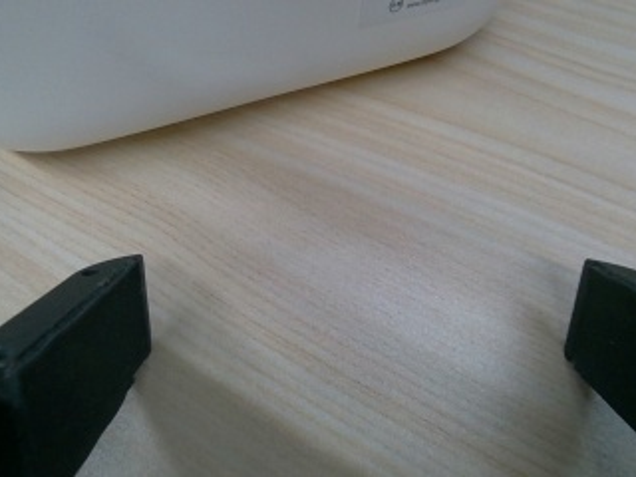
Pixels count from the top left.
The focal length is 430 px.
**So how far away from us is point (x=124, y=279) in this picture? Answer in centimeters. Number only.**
8.6

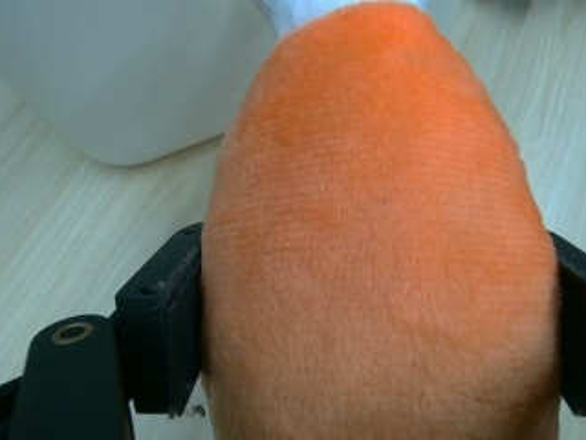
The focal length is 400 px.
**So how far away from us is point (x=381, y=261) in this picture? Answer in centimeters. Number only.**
6.3

